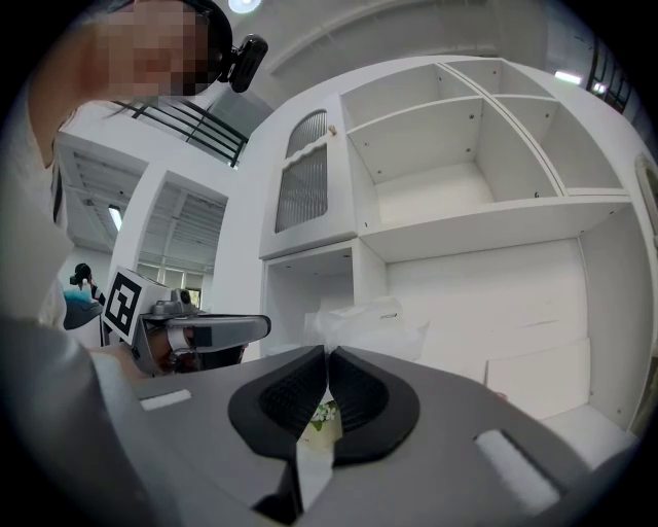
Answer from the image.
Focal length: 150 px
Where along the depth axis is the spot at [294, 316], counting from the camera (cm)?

The z-distance from the camera to the spot at [294, 316] is 47.7 centimetres.

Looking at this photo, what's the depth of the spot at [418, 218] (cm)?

Relative to the camera, the spot at [418, 218] sits at a depth of 23.2 centimetres.

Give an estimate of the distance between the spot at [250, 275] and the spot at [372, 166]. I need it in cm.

The spot at [250, 275] and the spot at [372, 166] are 89.4 centimetres apart.

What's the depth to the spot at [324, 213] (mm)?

Along the camera's viewing axis, the spot at [324, 213] is 326 millimetres out.

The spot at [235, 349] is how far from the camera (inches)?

Seen from the camera, the spot at [235, 349] lies at a depth of 6.1 inches.

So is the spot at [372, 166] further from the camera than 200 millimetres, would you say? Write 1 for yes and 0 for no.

1

